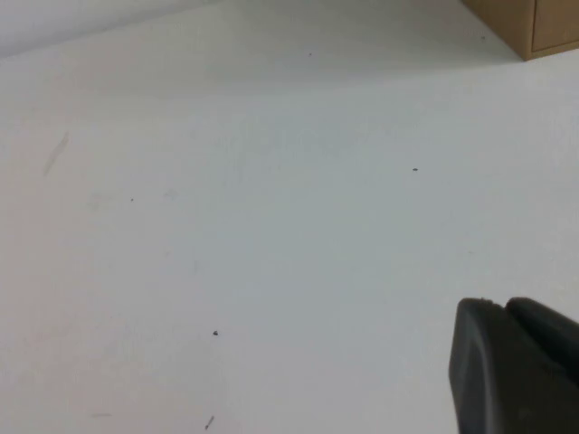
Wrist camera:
<question>distance from camera to the spot at (357, 191)? Round it. Use a full sentence.</question>
<answer>The camera is separated from the spot at (357, 191) by 36 centimeters.</answer>
<question>Can you tell me which is farther away, the spot at (215, 372) or the spot at (257, 231)? Use a full sentence.</question>
<answer>Out of the spot at (215, 372) and the spot at (257, 231), the one further from the camera is the spot at (257, 231).</answer>
<question>Estimate depth: the spot at (77, 278). Round it. Use a full sentence.</question>
<answer>From where the picture was taken, the spot at (77, 278) is about 35 centimeters away.</answer>
<question>Compute the depth of the spot at (308, 284) in camera coordinates. Round it. Use a full sentence.</question>
<answer>Measured from the camera, the spot at (308, 284) is 30 centimeters away.</answer>
<question>Depth-wise, which is further back, the spot at (214, 208) or the spot at (91, 120)? Use a full sentence.</question>
<answer>Seen from the camera, of the spot at (214, 208) and the spot at (91, 120) the further one is the spot at (91, 120).</answer>
<question>If you measured straight from the spot at (214, 208) to the spot at (257, 231) with a ruler, what would you get? Round it. Use a full sentence.</question>
<answer>The distance from the spot at (214, 208) to the spot at (257, 231) is 4 centimeters.</answer>
